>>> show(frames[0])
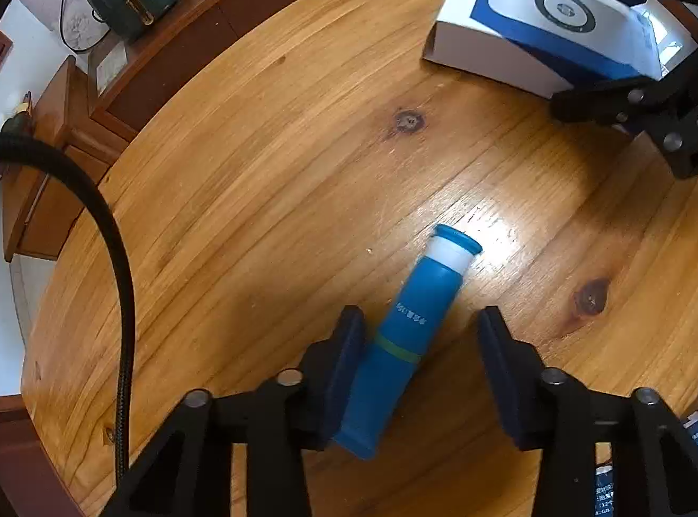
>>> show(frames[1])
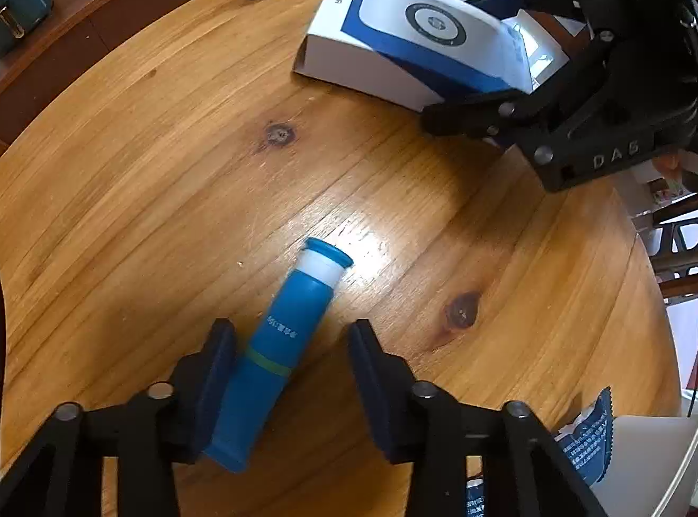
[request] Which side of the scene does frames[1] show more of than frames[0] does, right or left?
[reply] Right.
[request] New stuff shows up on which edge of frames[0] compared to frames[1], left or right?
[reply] Left.
